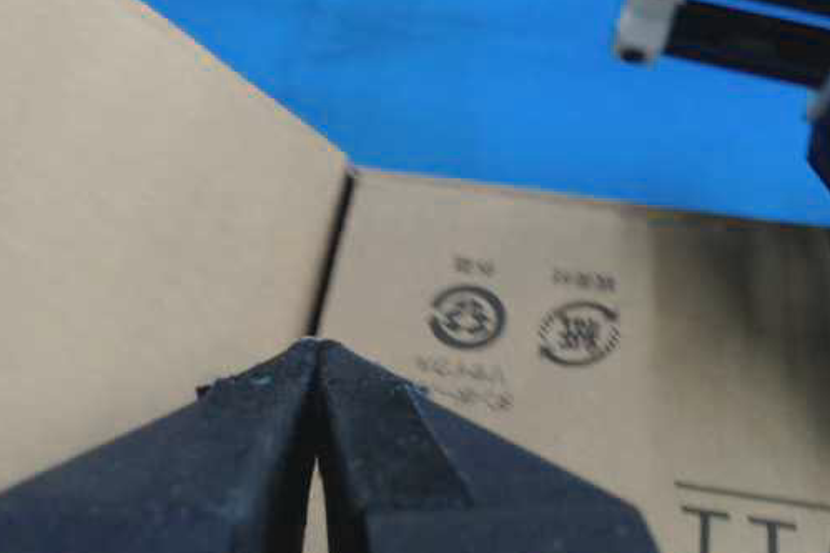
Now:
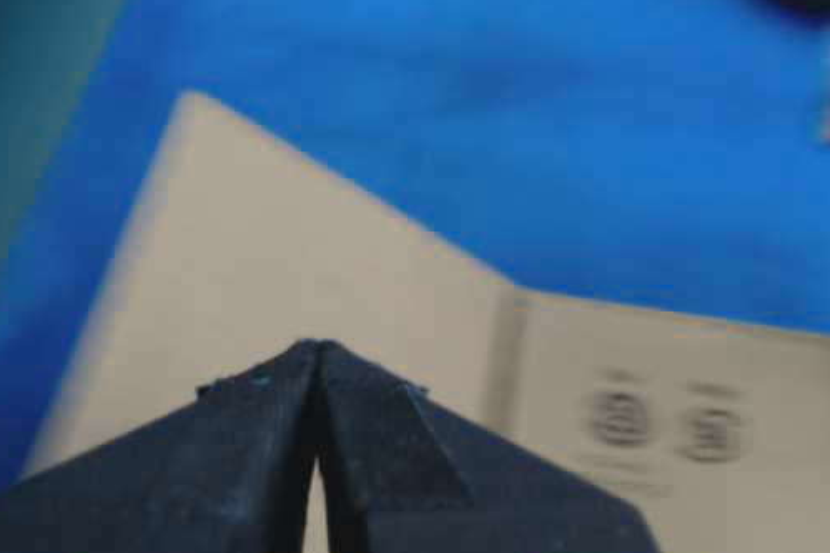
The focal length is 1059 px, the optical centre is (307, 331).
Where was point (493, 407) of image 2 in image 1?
[309, 305]
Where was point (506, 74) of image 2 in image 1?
[376, 31]
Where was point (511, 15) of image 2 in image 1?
out of view
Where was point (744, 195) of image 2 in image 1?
[633, 156]
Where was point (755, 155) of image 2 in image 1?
[645, 116]
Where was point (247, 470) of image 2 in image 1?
on the gripper
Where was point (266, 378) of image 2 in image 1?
on the gripper
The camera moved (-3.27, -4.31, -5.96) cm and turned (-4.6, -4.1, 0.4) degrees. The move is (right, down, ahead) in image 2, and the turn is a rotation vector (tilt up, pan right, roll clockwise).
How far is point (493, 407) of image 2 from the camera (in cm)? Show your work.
In image 1: (309, 305)
Lens distortion: small
Corrected for the turn = (309, 305) rotated by (4.6, 4.1, -0.4) degrees = (385, 219)
Disparity in y = 219 - 407 = -188 px
Pixels from centre = 219 - 331 = -112 px
Depth = (focal length · move down - pixels from centre · move ahead) / disparity = (1059 · (-4.31) - (-112) · (-5.96)) / (-188) = (-4564.29 - 667.52) / (-188) = -5231.81 / (-188) = 27.8 cm
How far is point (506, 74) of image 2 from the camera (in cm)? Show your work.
In image 1: (376, 31)
Lens distortion: small
Corrected for the turn = (376, 31) rotated by (4.6, 4.1, -0.4) degrees = (453, -67)
Disparity in y = -67 - 74 = -141 px
Pixels from centre = -67 - 331 = -398 px
Depth = (focal length · move down - pixels from centre · move ahead) / disparity = (1059 · (-4.31) - (-398) · (-5.96)) / (-141) = (-4564.29 - 2372.08) / (-141) = -6936.37 / (-141) = 49.2 cm
